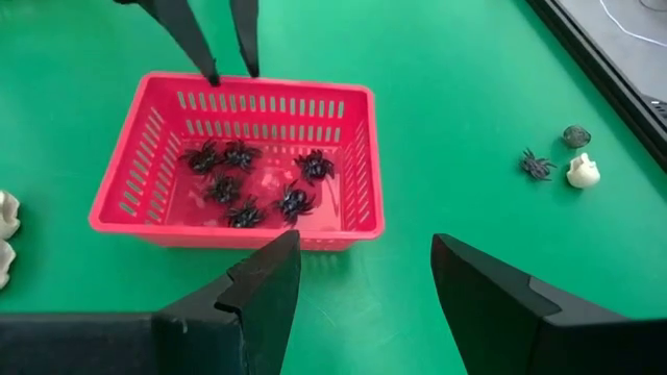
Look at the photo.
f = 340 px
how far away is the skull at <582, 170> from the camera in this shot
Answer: 0.281 m
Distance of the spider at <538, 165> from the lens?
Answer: 0.295 m
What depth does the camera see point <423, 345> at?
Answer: 0.212 m
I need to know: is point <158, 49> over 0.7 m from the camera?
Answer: No
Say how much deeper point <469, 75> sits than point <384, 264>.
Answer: 0.114 m
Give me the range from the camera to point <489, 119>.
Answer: 0.322 m
